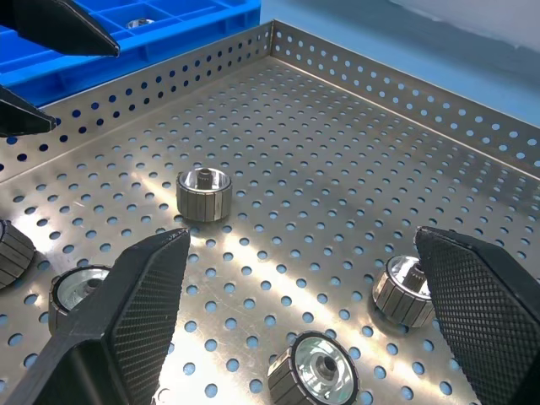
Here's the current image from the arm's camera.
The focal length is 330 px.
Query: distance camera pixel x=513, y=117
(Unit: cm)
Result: 32.5 centimeters
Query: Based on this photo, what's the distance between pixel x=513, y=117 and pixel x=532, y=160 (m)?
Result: 0.049 meters
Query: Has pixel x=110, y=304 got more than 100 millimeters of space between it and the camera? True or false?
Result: False
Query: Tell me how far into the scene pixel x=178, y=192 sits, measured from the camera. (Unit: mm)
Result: 247 millimeters
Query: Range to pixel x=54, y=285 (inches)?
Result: 7.1 inches
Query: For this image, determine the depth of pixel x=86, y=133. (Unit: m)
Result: 0.301 meters
